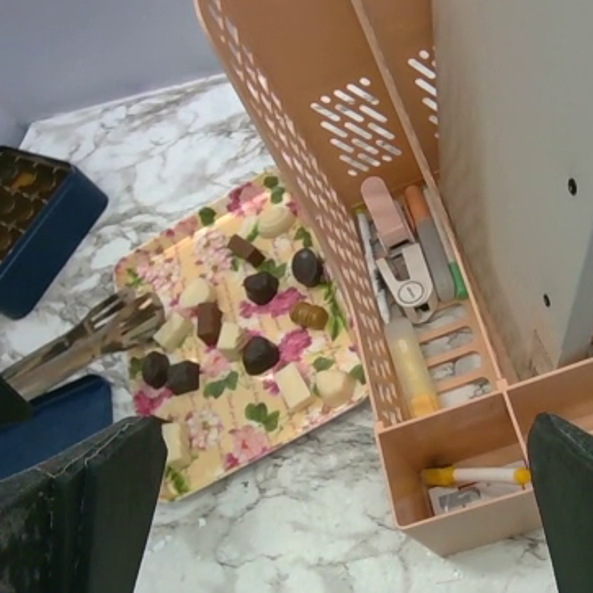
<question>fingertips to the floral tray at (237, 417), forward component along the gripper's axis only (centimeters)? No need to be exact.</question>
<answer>23</answer>
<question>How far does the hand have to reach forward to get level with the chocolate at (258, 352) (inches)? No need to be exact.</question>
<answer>11</answer>
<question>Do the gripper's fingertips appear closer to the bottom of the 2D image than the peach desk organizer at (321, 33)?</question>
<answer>yes</answer>
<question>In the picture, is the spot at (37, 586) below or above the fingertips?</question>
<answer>below</answer>
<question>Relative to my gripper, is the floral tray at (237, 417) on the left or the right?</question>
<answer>left</answer>
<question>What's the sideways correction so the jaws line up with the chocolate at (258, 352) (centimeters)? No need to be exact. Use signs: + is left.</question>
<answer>9</answer>
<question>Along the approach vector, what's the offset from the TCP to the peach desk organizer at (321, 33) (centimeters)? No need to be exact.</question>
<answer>37</answer>
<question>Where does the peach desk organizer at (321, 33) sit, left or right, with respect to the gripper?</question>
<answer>left</answer>
